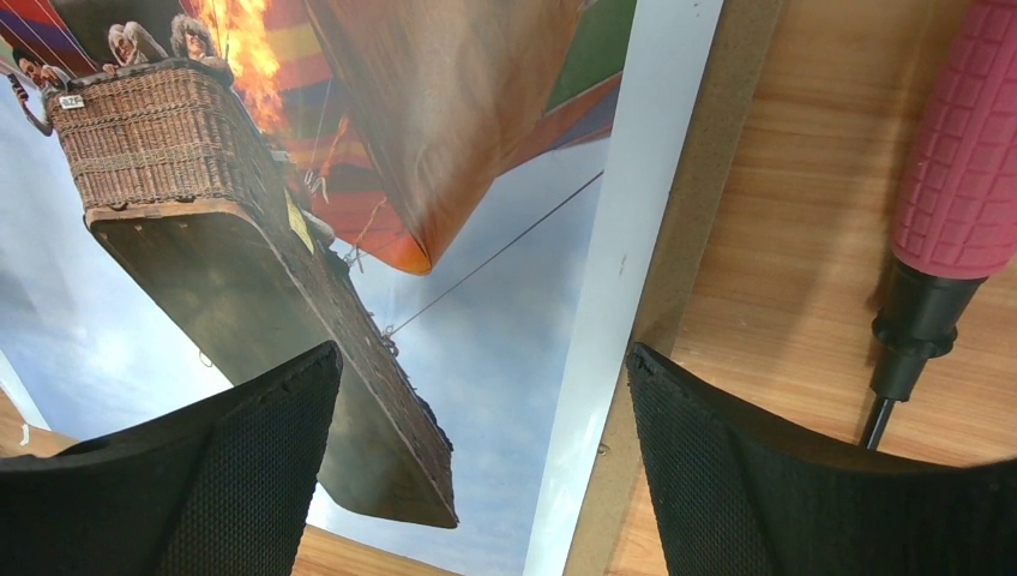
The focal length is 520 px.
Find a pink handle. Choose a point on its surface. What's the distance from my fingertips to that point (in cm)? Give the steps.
Where the fingertips would meet: at (483, 353), depth ≈ 14.9 cm
Pink handle: at (955, 233), depth ≈ 10.3 cm
Forward = object depth − fingertip depth = 10.3 − 14.9 = -4.6 cm
Right of the fingertips ≈ 9.7 cm
Down from the fingertips ≈ -3.0 cm
Distance = √(forward² + right² + down²) = √((-4.6)² + 9.7² + (-3.0)²) = 11.1 cm
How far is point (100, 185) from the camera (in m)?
0.178
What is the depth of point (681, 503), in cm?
10.2
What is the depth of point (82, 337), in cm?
23.2
